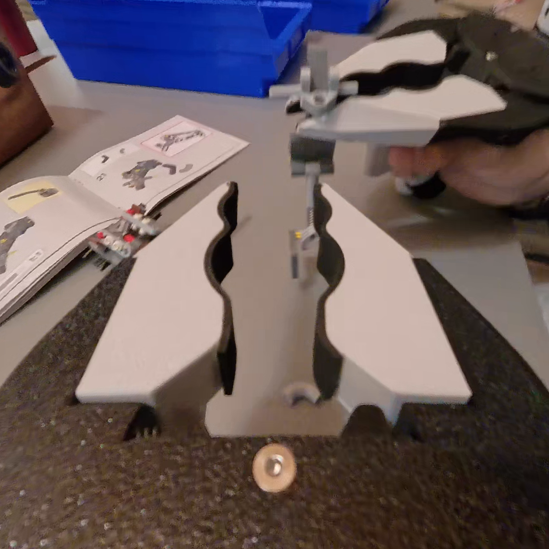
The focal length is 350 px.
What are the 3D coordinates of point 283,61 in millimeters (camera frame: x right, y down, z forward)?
(10, -254, 385)

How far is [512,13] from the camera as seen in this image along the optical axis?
748 mm

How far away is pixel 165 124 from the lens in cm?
36.0

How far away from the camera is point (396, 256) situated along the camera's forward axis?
0.315ft

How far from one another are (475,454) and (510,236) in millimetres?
243

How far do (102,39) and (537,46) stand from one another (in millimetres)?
424

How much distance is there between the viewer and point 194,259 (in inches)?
3.75

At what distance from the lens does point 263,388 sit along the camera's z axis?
0.20 meters

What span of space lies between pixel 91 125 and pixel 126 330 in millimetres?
377

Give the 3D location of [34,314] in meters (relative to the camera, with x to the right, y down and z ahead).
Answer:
(-0.150, 0.023, 0.228)

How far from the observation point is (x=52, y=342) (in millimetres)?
75

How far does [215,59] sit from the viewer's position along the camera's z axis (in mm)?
363

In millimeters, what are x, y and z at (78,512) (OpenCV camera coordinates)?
(-25, 30, 51)

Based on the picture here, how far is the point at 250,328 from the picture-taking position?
0.22m

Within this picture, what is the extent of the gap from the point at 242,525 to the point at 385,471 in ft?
0.07

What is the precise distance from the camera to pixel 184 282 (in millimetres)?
88

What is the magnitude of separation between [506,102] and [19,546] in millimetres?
220
